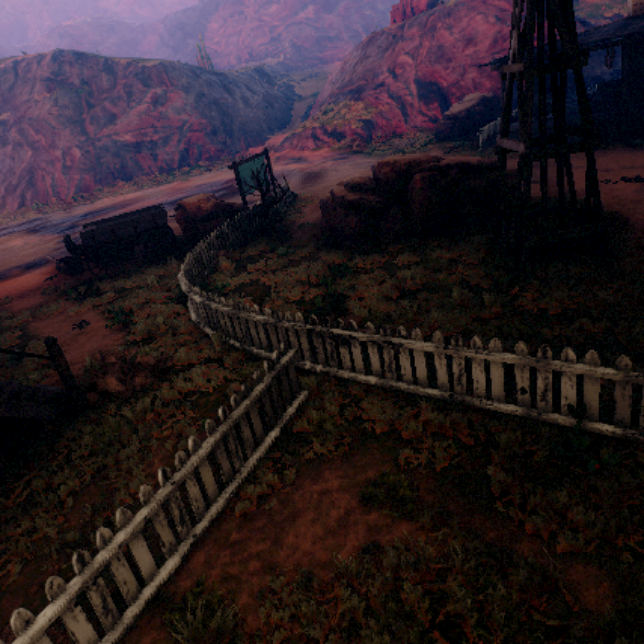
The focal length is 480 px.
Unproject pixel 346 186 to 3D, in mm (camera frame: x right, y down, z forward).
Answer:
(647, -3809, 13208)

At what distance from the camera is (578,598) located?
4.12 metres

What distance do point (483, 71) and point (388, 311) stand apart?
31014 mm

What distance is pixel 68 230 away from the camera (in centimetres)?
2583

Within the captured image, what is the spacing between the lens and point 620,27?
57.2 ft

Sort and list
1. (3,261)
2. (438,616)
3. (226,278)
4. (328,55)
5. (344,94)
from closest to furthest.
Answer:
(438,616)
(226,278)
(3,261)
(344,94)
(328,55)

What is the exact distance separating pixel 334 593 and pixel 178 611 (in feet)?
4.86

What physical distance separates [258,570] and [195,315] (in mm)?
6739

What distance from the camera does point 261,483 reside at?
586 centimetres

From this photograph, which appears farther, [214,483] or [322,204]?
[322,204]

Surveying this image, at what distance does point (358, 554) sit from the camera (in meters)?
4.76

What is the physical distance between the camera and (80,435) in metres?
7.40

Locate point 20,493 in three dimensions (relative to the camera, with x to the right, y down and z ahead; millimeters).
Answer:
(-4112, 2312, 6595)

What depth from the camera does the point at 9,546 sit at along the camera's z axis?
18.2ft

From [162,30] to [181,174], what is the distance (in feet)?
169

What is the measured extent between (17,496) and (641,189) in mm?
15297

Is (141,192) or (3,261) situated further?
(141,192)

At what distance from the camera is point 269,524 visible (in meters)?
5.34

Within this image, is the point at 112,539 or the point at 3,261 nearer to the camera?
the point at 112,539

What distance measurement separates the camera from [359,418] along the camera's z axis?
22.2ft

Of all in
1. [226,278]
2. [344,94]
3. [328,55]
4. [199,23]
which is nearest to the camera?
[226,278]

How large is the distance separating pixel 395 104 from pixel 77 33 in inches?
2647

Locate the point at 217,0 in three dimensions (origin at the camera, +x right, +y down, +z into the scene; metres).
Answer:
(-16.06, -49.45, 70.55)
